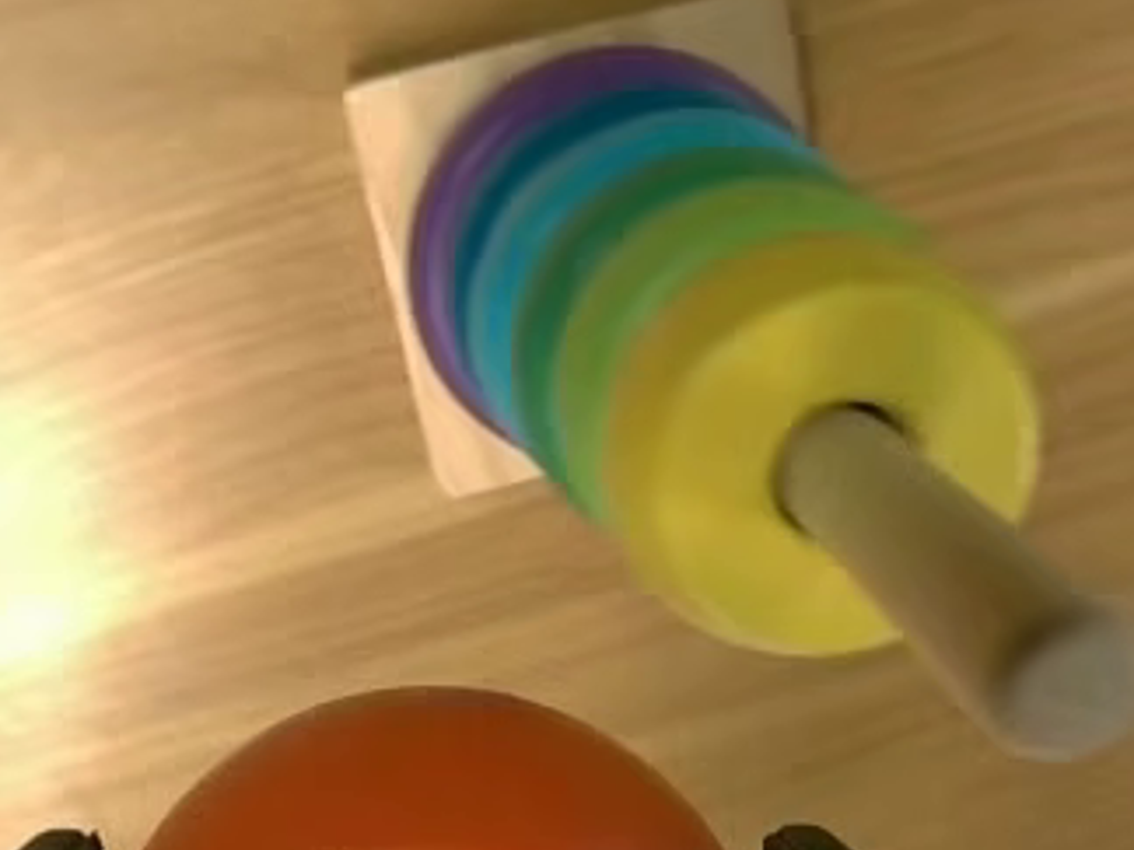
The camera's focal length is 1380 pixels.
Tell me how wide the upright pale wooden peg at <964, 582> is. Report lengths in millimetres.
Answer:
13 millimetres
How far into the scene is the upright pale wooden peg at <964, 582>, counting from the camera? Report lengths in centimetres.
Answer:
The depth is 11 centimetres.
